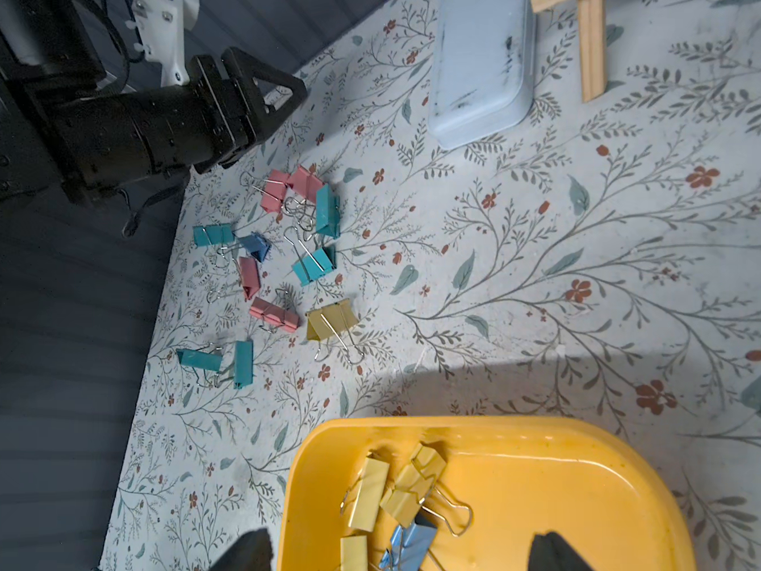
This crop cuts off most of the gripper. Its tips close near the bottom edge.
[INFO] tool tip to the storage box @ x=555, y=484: 17 centimetres
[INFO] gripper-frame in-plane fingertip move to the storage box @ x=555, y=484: right: 9 centimetres / down: 10 centimetres
